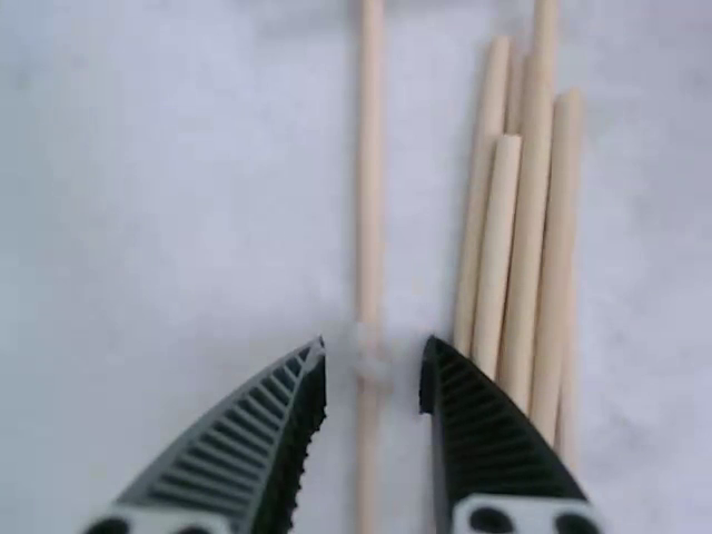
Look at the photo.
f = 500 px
Prompt: Which one is more in the foreground, the surface at 565,491 or the surface at 692,433?
Response: surface at 565,491

Prompt: I'm trying to figure out if the surface at 206,510 or the surface at 285,280 is closer to the camera. Which?
Response: surface at 206,510

Prompt: How far does the surface at 542,467 lie from the point of view of this shot? Answer in inches. No need to be exact.
Response: 3

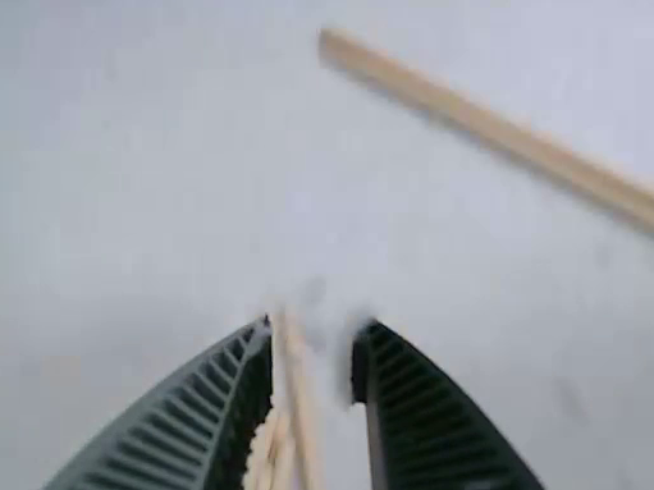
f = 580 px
Prompt: How far does the surface at 300,213 lie from the point of view of this shot? Answer in inches. No need to be exact.
Response: 9

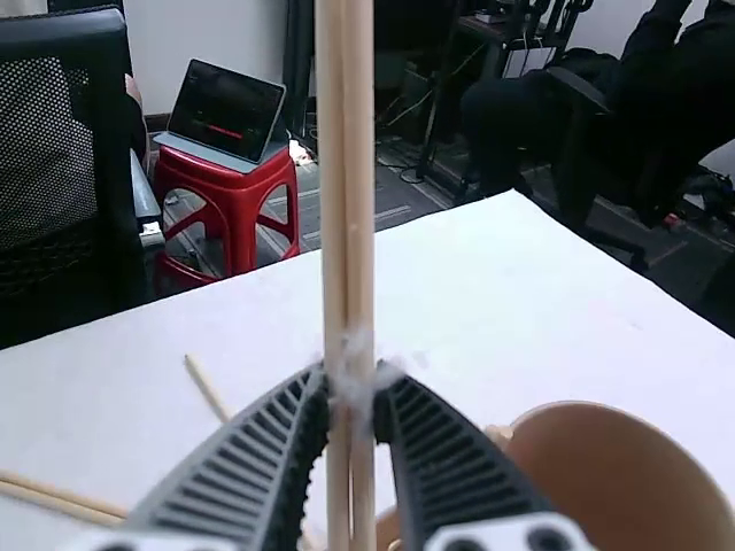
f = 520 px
Prompt: How far does the surface at 151,161 lie from the point of view of this shot? Answer in inches. No need to be exact.
Response: 50

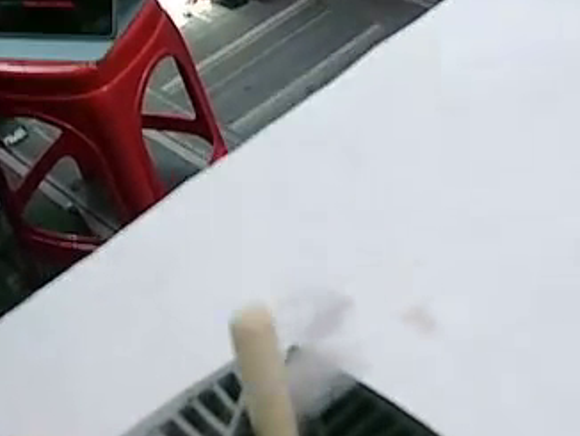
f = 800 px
Prompt: How far does the surface at 102,344 lie from the point of view of this shot? Answer in inches. No need to be exact.
Response: 15

